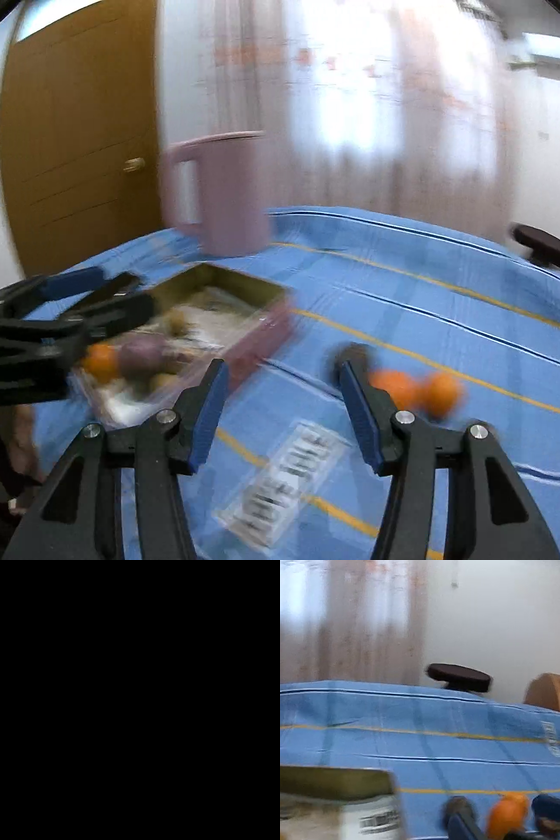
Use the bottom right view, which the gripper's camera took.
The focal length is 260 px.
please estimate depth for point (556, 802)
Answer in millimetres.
170 millimetres
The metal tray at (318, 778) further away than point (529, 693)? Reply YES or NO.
NO
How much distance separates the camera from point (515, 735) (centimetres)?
50.0 centimetres
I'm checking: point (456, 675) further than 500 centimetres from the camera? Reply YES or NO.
NO
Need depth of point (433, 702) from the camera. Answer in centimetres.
49.1 centimetres
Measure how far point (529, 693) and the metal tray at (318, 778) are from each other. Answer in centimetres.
217.9 centimetres
